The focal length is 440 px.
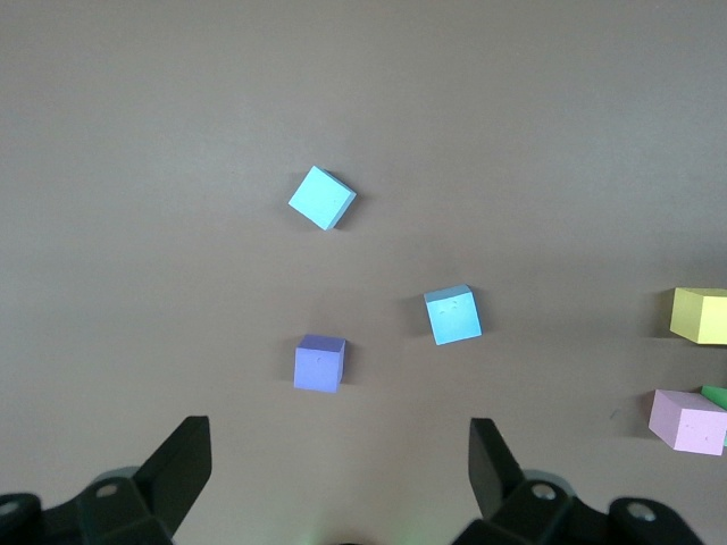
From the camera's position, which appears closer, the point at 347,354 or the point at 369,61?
the point at 369,61

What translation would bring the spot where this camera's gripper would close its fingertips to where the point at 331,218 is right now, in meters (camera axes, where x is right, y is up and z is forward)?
(-0.036, 0.138, 0.402)

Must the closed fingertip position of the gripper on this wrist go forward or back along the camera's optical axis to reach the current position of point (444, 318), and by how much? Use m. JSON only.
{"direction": "forward", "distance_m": 0.411}

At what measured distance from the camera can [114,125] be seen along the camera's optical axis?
63.0cm

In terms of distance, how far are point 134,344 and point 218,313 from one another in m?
0.149

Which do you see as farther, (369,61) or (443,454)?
(443,454)

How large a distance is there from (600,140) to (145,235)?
654 millimetres

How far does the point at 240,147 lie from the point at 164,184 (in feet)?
0.419

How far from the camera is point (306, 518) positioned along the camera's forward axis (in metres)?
0.710

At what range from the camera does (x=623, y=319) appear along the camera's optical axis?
0.615 m

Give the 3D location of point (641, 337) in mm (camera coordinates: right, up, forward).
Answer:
(387, -85, 617)

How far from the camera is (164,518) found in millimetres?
119

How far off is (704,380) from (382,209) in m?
0.518

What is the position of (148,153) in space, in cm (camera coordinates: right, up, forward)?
(-31.7, 17.9, 63.3)

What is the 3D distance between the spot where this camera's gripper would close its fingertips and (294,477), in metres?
0.603

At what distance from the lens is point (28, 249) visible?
672 mm

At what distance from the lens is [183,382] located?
688mm

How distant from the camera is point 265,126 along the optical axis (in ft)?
2.010

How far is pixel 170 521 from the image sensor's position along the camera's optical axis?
0.121m

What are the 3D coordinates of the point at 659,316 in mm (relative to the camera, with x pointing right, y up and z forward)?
(408, -54, 610)

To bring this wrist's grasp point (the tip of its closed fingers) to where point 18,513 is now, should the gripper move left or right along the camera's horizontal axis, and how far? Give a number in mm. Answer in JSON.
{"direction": "left", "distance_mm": 67}

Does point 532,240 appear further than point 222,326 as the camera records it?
No

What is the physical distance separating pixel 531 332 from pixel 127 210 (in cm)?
61.6

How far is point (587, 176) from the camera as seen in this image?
588mm

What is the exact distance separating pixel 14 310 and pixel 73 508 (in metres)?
0.765
